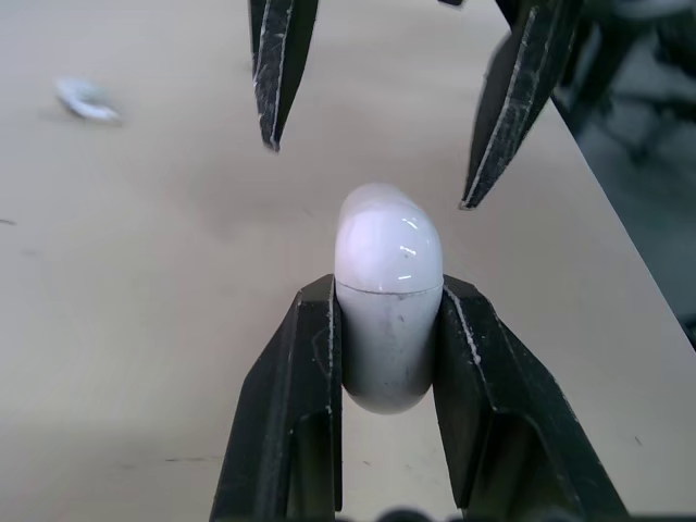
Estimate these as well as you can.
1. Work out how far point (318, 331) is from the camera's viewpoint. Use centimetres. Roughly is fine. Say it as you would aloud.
Seven centimetres.
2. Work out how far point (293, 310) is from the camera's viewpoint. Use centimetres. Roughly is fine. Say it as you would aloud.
Eight centimetres.
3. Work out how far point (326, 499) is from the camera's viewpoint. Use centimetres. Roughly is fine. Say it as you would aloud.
Six centimetres.
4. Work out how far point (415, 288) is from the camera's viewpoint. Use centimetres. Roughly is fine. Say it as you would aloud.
Seven centimetres.
